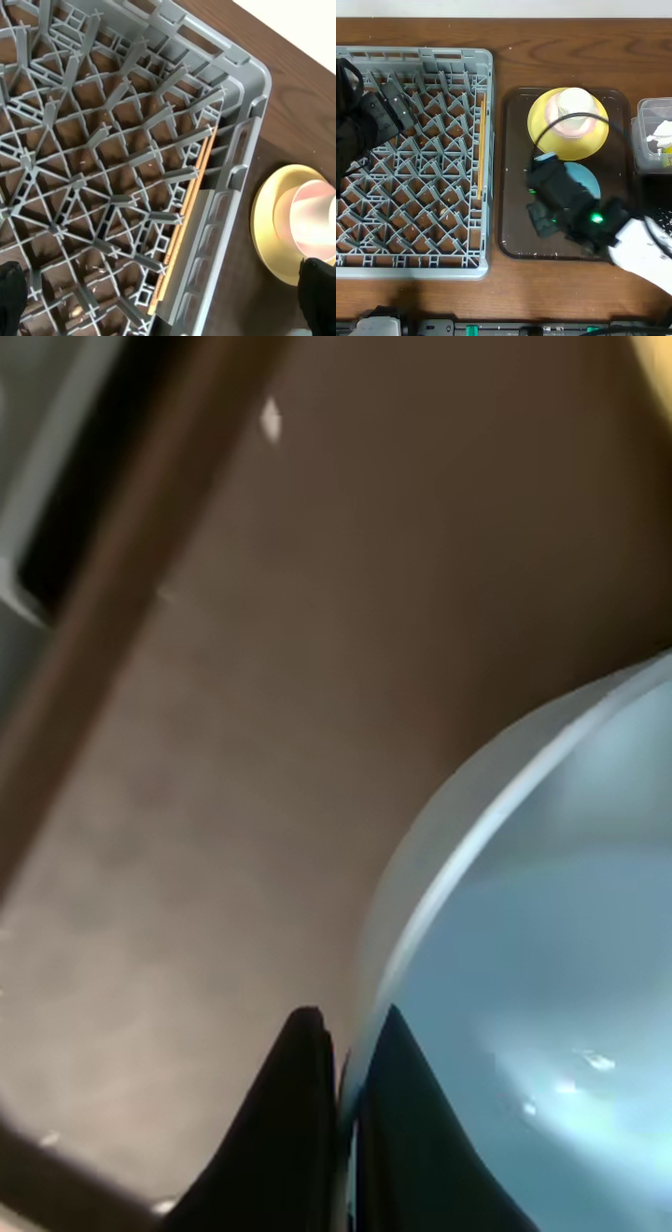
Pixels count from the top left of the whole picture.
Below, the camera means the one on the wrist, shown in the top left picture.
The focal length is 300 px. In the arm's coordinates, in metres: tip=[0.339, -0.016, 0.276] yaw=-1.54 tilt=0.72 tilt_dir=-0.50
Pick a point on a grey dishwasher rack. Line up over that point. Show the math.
Grey dishwasher rack: at (45, 140)
Spot straight below the gripper: (59, 230)
Offset right in the picture ≈ -0.021 m
Offset up in the picture ≈ 0.104 m
Picture right, in the arm's axes = (cos(yaw), sin(yaw)) = (cos(-1.54), sin(-1.54)) = (0.031, -1.000)
Picture up, in the arm's axes = (-sin(yaw), cos(yaw)) = (1.000, 0.031)
Move = offset right × picture right + offset up × picture up = -0.021 × (0.031, -1.000) + 0.104 × (1.000, 0.031) = (0.103, 0.024) m
Target = tip + move = (0.339, -0.016) + (0.103, 0.024) = (0.442, 0.008) m
Length of the move = √(0.103² + 0.024²) = 0.106 m
Lined up already (within 0.02 m)? 0.106 ≥ 0.02, so no
